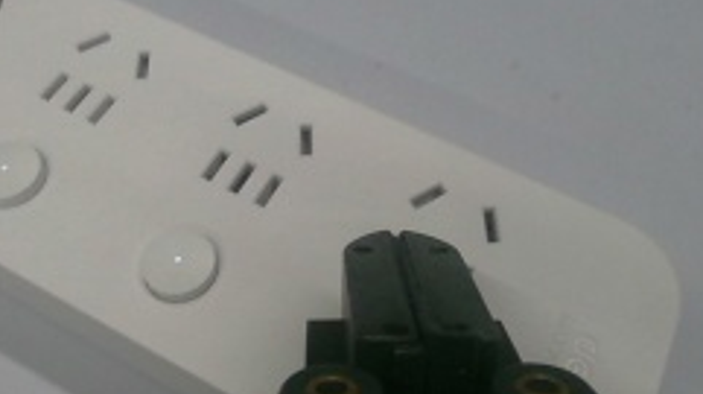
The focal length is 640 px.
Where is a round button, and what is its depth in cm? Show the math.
Location: (179, 267)
Edge pixels: (141, 267), (217, 267)
Size in pixels = 217 - 141 = 76 px
True size ~ 1.5 cm
Depth = focal length * true size / size in pixels = 640 * 1.5 / 76 = 12.6 cm
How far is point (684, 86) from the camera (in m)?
0.18
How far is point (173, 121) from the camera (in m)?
0.14
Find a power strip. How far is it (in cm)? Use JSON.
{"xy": [153, 182], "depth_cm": 13.1}
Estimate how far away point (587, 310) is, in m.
0.12
